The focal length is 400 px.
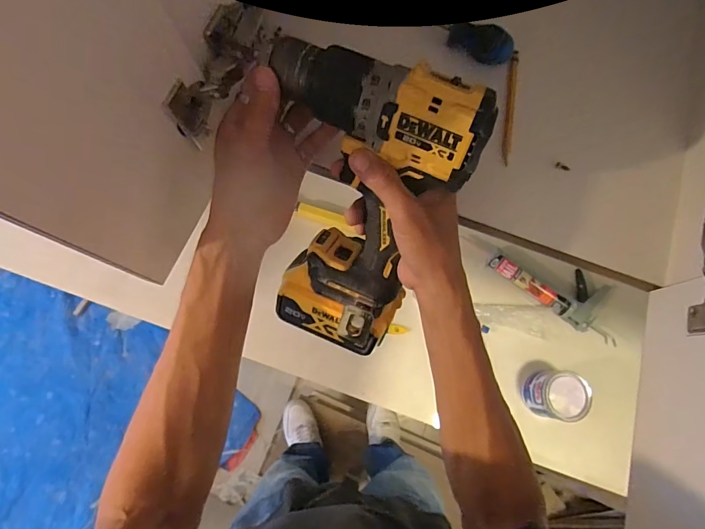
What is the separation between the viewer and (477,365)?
12.97 inches

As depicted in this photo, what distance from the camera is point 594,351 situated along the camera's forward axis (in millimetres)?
960

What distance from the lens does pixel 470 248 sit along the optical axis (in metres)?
0.989

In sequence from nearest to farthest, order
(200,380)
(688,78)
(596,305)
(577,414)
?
(200,380) < (688,78) < (577,414) < (596,305)

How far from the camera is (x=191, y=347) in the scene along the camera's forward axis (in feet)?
1.079

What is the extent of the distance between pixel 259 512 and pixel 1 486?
1827mm

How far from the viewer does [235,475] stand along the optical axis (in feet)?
5.522

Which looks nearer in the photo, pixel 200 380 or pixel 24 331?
pixel 200 380

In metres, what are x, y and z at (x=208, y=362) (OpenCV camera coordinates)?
(-0.113, 0.079, 0.336)

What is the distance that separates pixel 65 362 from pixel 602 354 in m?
2.066

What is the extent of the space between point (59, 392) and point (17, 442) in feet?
0.751

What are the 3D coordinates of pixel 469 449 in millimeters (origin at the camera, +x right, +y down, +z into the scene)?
(104, 163, 347)

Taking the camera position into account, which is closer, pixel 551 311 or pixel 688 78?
pixel 688 78

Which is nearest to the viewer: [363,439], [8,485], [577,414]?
[577,414]

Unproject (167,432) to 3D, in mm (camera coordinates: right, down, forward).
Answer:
(-140, 129, 325)

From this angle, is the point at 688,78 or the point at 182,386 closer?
the point at 182,386

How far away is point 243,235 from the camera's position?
329 millimetres

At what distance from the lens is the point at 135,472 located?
32.2 cm

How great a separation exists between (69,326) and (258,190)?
193.9 cm

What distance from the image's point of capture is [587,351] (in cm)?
96.3

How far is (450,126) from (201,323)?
0.238 meters

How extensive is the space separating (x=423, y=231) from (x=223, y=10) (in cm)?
22.8

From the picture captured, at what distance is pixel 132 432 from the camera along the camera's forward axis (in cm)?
33.2
